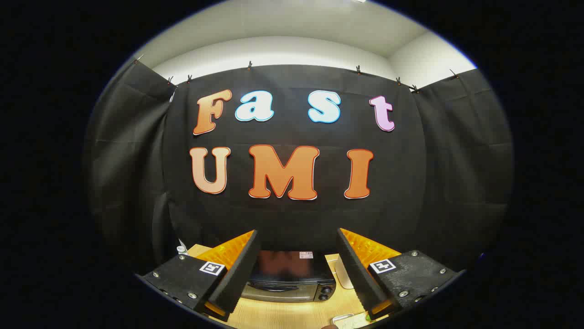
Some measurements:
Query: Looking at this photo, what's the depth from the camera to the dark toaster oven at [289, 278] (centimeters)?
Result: Estimated at 31 centimeters.
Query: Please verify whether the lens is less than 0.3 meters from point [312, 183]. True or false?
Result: false
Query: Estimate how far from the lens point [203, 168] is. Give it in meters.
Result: Close to 0.74 meters.
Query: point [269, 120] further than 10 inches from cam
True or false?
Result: true
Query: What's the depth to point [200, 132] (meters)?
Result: Somewhere near 0.75 meters.
